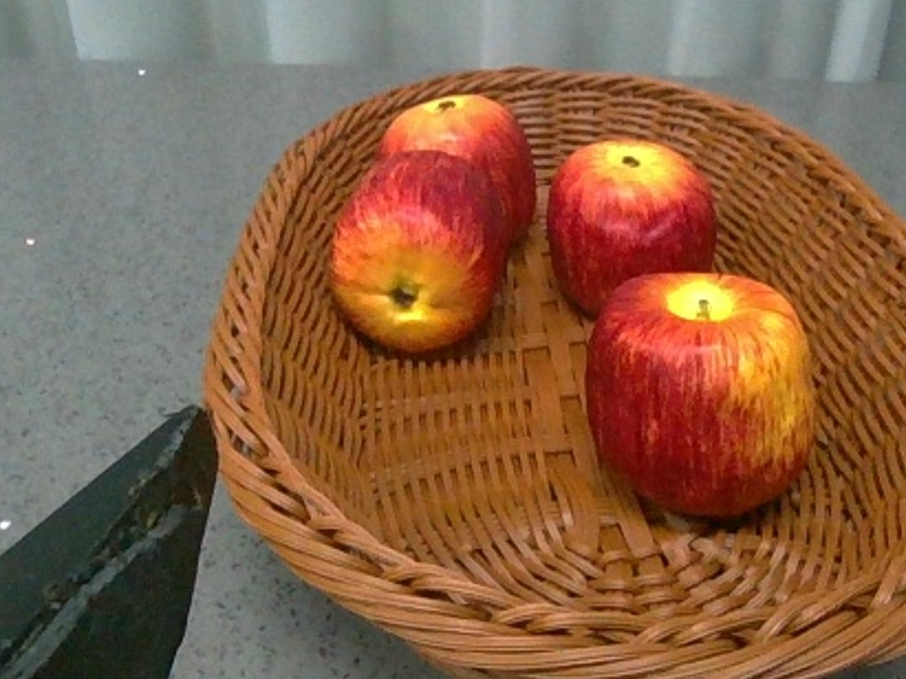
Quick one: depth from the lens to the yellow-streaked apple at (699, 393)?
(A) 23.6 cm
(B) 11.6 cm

(A) 23.6 cm

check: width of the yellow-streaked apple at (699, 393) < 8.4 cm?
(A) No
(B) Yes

(B) Yes

